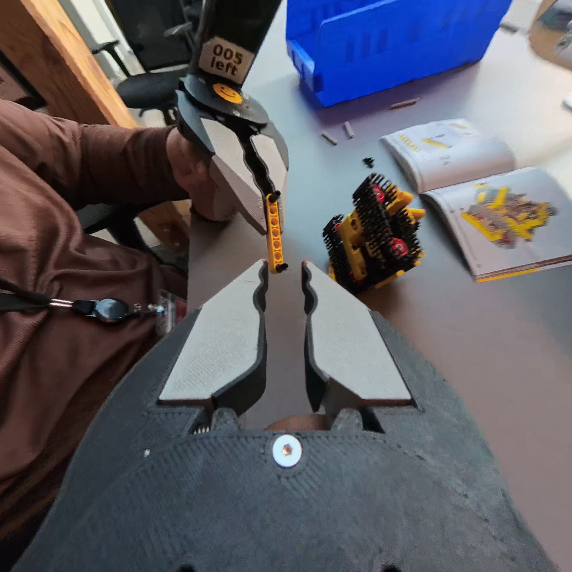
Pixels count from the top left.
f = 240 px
At what distance from the camera does point (153, 283) appear? Give it in cm.
=> The depth is 32.0cm.
Is point (151, 310) more in the foreground than point (410, 117)?
=> Yes
In terms of distance from the camera, does point (571, 157) exceed point (53, 435)?
=> Yes
Please tell me the depth of point (553, 111) as seen from the camera. Give it in cm.
=> Roughly 29.6cm.
Has point (61, 307) got more than 20cm of space between it and the camera?
=> Yes
